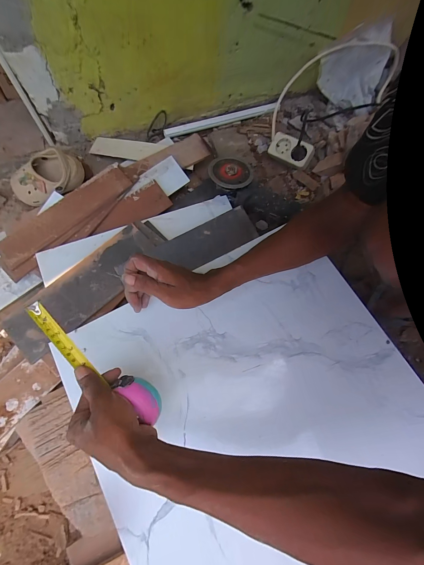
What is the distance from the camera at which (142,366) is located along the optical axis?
398mm

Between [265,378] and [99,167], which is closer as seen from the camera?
[265,378]

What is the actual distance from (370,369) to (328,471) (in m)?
0.245

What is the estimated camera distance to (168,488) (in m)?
0.227

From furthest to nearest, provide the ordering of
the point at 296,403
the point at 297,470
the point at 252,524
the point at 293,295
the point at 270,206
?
the point at 270,206 → the point at 293,295 → the point at 296,403 → the point at 297,470 → the point at 252,524

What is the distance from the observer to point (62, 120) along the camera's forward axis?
1.933 ft

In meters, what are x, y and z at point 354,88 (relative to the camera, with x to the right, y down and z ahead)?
(0.382, -0.521, 0.690)

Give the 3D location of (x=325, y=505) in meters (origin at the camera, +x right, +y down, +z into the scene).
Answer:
(0.089, 0.175, 0.202)

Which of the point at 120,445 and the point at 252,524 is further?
the point at 120,445

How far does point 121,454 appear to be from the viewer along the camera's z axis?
0.240 metres

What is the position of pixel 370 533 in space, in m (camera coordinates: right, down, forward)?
(0.113, 0.179, 0.183)

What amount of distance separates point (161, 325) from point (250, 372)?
0.164 metres

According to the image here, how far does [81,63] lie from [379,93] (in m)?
0.733

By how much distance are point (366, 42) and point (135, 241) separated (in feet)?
2.351

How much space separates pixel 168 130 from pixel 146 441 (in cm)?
70.3

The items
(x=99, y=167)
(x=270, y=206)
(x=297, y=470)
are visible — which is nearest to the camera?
(x=297, y=470)

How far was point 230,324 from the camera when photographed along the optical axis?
435mm

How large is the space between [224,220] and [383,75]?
58.5 centimetres

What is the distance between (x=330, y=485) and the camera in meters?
0.216

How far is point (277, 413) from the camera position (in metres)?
0.395

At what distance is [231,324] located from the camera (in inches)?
17.13

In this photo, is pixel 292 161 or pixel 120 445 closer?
pixel 120 445

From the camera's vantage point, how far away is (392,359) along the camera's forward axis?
0.429m
